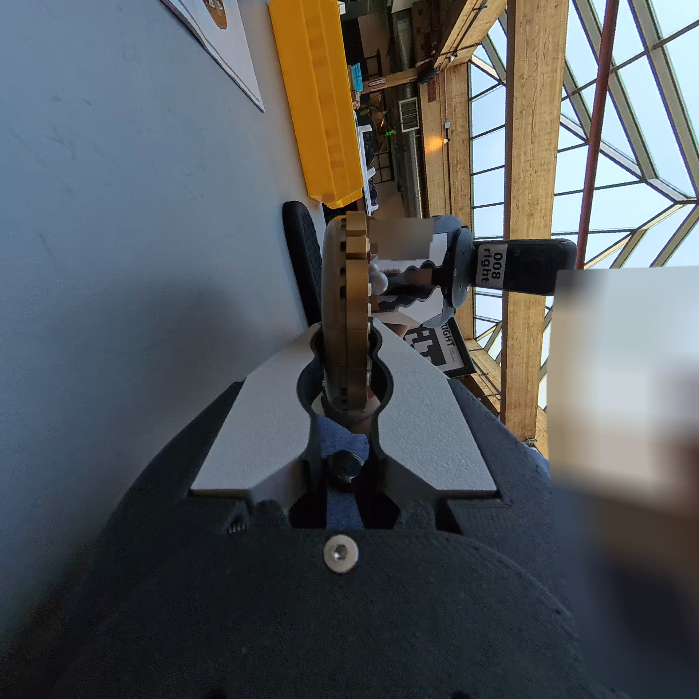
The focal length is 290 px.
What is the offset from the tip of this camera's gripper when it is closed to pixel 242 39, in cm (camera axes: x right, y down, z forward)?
(-10.3, -28.5, 13.1)

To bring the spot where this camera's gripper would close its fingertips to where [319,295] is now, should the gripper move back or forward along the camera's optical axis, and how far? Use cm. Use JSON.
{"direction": "forward", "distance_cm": 22.6}

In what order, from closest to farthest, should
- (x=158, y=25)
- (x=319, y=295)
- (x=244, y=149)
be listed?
1. (x=158, y=25)
2. (x=244, y=149)
3. (x=319, y=295)

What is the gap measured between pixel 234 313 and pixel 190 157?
0.283ft

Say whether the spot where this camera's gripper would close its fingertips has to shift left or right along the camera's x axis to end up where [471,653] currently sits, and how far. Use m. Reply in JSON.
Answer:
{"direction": "right", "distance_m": 0.017}

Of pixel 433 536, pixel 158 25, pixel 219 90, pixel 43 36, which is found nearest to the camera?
pixel 433 536

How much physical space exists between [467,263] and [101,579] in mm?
302

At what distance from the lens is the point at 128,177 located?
0.112 m

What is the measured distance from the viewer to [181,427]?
0.120 m

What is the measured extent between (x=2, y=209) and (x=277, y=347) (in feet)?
0.604

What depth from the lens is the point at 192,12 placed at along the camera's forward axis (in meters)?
0.185

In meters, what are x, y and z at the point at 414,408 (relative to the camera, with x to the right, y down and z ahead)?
(0.019, 0.017, 0.084)

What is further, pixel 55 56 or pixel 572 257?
pixel 572 257

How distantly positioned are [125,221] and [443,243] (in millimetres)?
210

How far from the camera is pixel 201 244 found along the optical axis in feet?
0.514

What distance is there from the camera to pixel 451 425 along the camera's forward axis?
7.9 centimetres

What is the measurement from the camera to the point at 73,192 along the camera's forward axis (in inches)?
3.52

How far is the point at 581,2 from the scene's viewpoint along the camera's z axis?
4.312m

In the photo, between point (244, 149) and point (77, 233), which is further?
point (244, 149)

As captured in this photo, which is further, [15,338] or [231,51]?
[231,51]

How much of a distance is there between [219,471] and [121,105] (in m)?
0.145

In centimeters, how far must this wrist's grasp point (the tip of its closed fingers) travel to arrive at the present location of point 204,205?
10.6

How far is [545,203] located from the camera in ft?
13.173

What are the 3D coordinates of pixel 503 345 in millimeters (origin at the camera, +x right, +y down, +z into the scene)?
(2615, -71, 4985)

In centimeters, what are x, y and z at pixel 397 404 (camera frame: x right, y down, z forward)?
(1.4, 1.6, 8.5)

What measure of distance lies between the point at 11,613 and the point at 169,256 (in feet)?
0.390

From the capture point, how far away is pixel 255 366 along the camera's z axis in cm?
20.0
